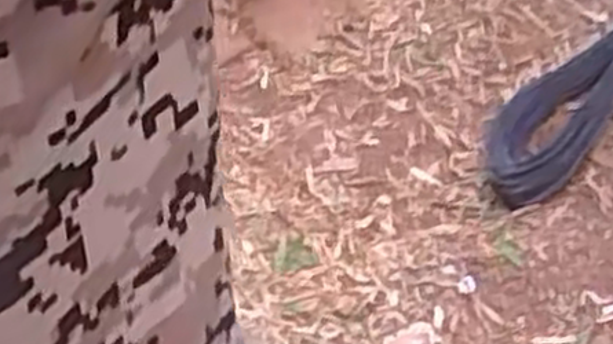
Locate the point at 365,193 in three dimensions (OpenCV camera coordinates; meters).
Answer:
(0.052, 0.019, 0.954)

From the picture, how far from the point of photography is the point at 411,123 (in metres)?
1.009

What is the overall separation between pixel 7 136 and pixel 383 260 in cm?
71.6

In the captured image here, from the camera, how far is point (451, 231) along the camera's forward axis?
93.4 cm

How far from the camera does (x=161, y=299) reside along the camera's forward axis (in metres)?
0.271

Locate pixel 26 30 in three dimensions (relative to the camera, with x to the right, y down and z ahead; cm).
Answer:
(-5.2, -2.6, 21.0)

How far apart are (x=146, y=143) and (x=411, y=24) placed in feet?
2.741

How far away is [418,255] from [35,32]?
729 millimetres

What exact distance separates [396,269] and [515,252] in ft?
0.336

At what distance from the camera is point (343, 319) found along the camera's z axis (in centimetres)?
87.4

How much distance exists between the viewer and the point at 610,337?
855 millimetres

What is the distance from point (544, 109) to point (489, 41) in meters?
0.093

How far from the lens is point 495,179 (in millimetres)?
946

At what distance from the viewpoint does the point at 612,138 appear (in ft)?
3.237

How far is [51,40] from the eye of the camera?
215mm

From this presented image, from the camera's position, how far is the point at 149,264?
26.6cm

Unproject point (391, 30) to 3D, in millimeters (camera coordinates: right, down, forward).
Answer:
(83, -135, 1071)
